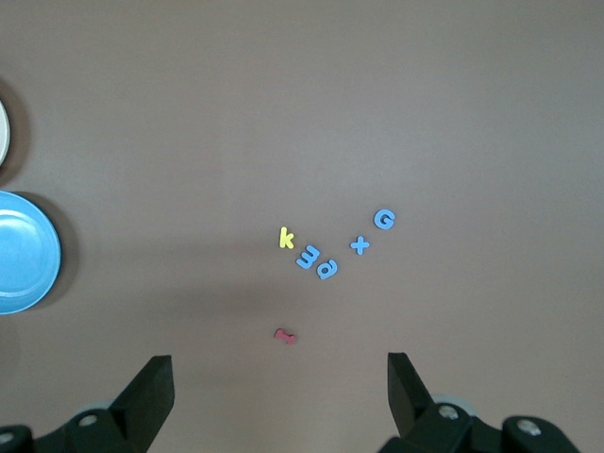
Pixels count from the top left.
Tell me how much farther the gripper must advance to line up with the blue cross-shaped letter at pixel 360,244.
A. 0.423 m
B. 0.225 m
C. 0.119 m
A. 0.423 m

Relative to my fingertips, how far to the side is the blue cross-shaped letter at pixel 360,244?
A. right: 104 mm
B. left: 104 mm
A. right: 104 mm

